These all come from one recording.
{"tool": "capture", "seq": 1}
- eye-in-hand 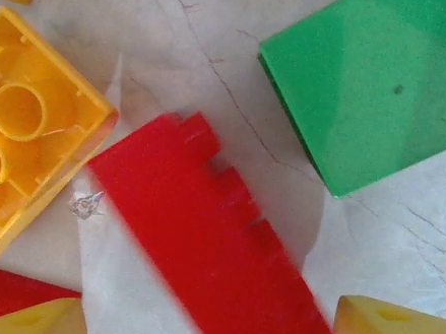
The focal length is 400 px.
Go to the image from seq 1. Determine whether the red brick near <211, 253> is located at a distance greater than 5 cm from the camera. yes
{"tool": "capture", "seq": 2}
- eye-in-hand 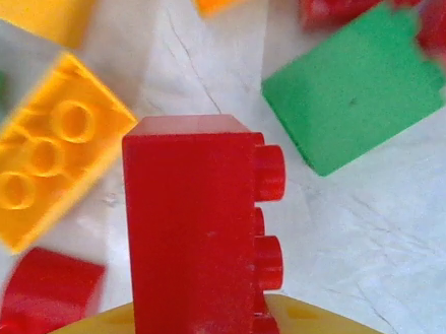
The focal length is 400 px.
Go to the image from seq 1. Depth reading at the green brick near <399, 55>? 6.8 cm
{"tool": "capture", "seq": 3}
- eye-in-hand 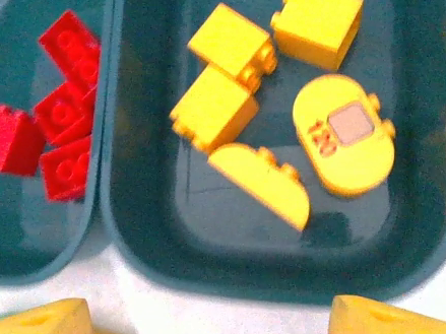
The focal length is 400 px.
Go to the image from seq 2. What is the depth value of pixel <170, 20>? 14.0 cm
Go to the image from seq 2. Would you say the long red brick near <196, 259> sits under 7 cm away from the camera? yes
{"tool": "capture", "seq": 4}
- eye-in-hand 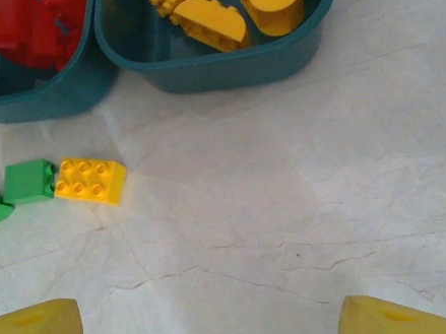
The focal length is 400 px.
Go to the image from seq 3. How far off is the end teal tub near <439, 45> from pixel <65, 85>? 21.9 cm
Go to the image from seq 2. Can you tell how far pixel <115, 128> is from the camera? 12.7 cm
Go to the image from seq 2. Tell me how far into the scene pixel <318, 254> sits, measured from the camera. 14.6 cm
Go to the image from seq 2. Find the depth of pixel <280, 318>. 7.7 cm
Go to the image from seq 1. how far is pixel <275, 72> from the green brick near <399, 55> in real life 2.0 cm
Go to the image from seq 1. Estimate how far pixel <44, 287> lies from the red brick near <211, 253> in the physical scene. 6.4 cm
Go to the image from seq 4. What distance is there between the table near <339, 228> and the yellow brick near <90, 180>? 18.1 cm
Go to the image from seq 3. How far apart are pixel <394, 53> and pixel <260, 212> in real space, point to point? 12.2 cm
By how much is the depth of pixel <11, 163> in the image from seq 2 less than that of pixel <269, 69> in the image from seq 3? 11.4 cm
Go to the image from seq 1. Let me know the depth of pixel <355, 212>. 10.7 cm
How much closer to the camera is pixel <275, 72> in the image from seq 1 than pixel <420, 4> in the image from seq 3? 13.8 cm
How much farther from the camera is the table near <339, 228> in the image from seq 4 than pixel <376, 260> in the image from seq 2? 11.8 cm
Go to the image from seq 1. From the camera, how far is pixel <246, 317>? 8.5 cm
